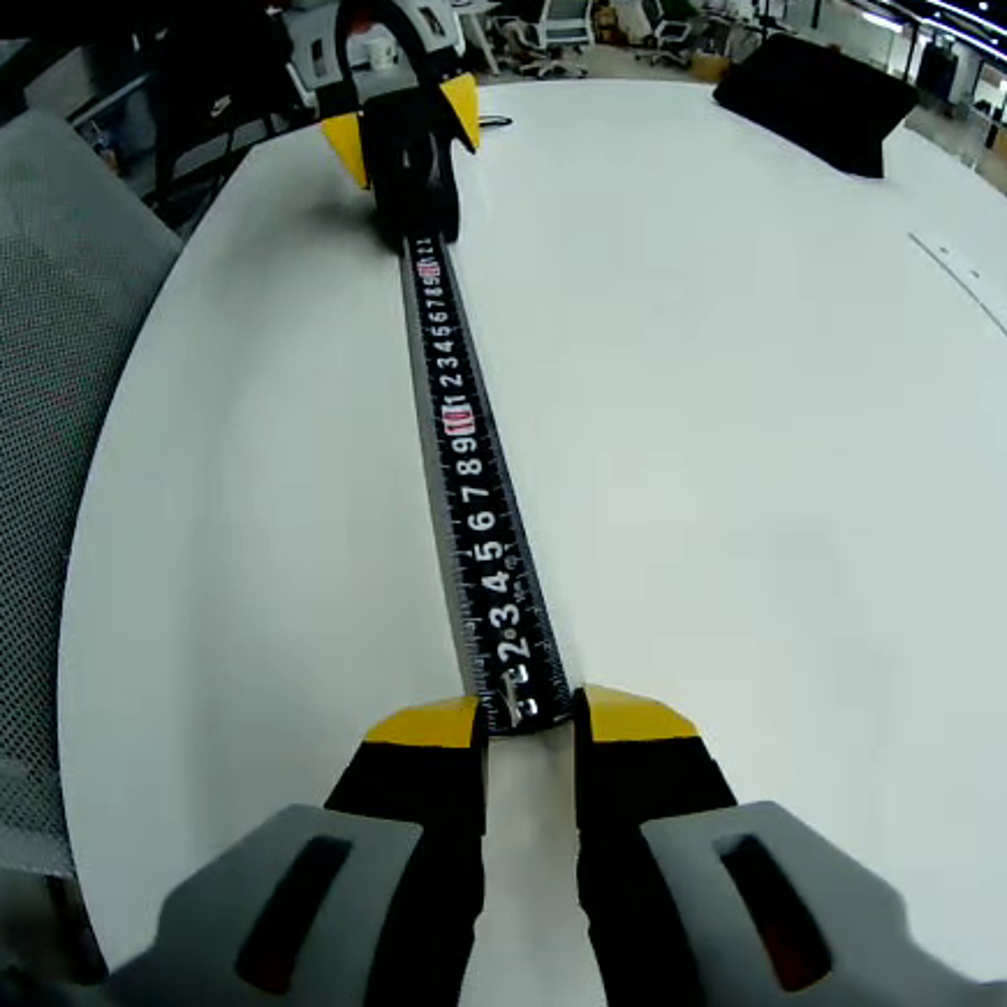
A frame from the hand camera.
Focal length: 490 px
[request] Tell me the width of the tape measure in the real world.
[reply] 1.0 inches
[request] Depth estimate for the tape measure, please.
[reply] 4.5 inches
